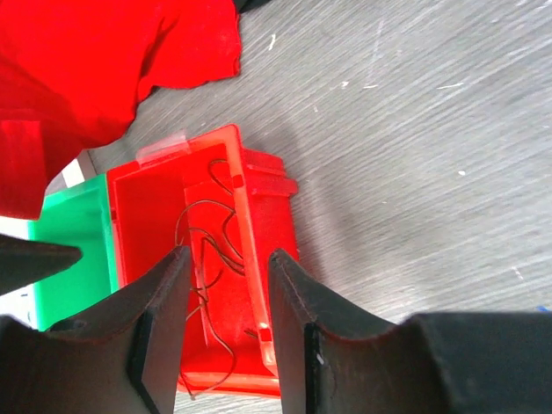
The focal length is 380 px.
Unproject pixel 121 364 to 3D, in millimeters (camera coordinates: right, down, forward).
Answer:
(-24, 24, 56)

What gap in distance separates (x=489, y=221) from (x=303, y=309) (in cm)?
18.7

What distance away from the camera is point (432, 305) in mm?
244

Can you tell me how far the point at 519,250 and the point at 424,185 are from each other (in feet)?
0.200

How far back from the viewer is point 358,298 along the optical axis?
0.871 feet

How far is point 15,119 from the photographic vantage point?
0.232 meters

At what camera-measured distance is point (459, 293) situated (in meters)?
0.238

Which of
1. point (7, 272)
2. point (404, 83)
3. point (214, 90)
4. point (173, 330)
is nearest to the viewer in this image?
point (173, 330)

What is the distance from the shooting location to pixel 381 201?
259 mm

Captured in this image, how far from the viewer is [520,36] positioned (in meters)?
0.226

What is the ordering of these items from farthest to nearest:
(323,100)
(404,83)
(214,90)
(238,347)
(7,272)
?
(214,90)
(238,347)
(323,100)
(404,83)
(7,272)

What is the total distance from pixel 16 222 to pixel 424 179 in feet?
1.240

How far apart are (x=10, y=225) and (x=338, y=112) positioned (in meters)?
0.346

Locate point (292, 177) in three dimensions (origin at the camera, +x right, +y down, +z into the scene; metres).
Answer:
(0.011, -0.022, 0.290)

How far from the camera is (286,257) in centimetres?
13.1

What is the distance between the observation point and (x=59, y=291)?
0.333m

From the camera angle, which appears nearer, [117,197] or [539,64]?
[539,64]

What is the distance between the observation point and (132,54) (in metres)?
0.343

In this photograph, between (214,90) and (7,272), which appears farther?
(214,90)

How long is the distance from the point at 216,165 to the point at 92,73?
0.594ft

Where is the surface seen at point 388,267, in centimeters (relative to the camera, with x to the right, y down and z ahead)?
(7.3, 4.0, 25.6)

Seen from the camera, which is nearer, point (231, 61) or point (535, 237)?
point (535, 237)

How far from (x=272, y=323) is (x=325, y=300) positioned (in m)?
0.037
